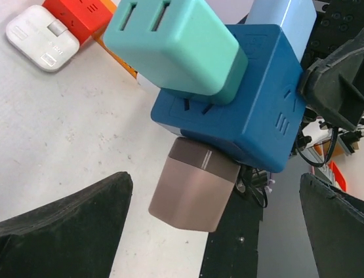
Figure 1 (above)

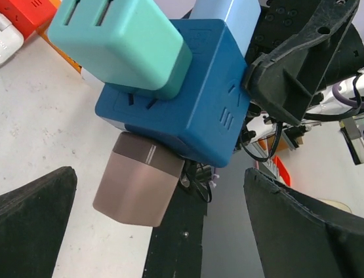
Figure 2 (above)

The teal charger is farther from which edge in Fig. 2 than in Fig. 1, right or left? Right.
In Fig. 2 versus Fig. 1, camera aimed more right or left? Right.
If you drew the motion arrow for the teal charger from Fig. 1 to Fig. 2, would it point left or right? Left.
